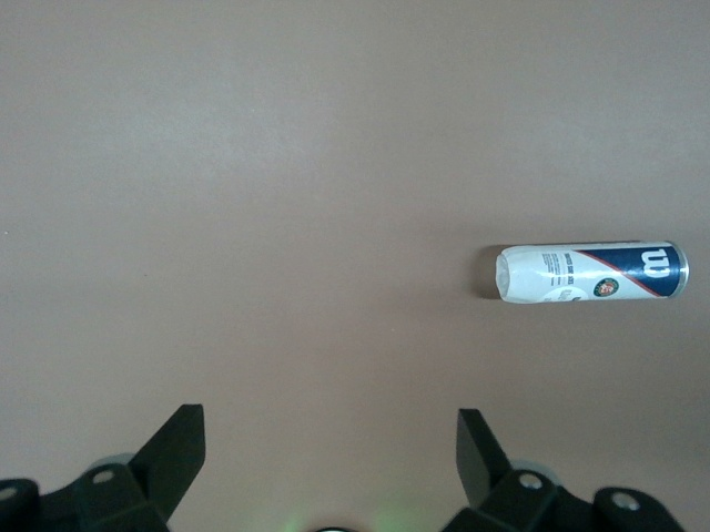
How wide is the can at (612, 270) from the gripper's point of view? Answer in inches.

Approx. 2.7 inches

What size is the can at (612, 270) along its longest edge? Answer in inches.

Approx. 8.9 inches

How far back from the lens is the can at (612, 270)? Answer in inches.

Approx. 20.5 inches

